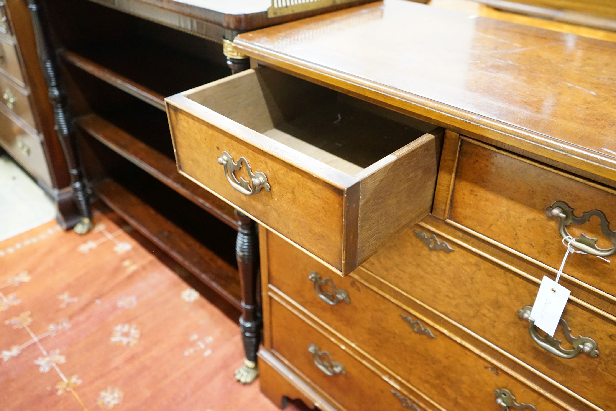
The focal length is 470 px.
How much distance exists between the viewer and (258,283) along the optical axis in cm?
106

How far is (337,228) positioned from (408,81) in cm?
22

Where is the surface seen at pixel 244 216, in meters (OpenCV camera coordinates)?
(-0.12, 0.02, 0.91)

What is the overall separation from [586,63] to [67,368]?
1303 millimetres

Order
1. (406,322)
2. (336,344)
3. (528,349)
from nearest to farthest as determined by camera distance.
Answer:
(528,349) < (406,322) < (336,344)

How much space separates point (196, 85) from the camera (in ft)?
4.01

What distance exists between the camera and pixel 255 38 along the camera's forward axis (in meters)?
0.76

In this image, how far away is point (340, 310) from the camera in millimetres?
852

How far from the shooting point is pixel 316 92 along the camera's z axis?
90 cm

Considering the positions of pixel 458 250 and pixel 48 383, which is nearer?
pixel 458 250

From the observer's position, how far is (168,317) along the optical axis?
1357 millimetres

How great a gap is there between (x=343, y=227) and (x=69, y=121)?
4.19 ft

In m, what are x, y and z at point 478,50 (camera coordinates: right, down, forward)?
(0.26, -0.24, 0.72)

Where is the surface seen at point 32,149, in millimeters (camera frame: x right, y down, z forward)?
(-951, -192, 1618)

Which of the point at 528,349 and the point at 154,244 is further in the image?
the point at 154,244

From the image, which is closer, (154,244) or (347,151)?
(347,151)

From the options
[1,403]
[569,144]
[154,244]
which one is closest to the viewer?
[569,144]

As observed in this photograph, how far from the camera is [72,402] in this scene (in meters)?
1.13

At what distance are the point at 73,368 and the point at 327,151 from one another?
3.02ft

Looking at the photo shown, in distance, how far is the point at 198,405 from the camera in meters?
1.13

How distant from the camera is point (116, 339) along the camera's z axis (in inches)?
50.5

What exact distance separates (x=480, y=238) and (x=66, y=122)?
4.36 feet

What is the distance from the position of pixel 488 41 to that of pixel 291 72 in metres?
0.32
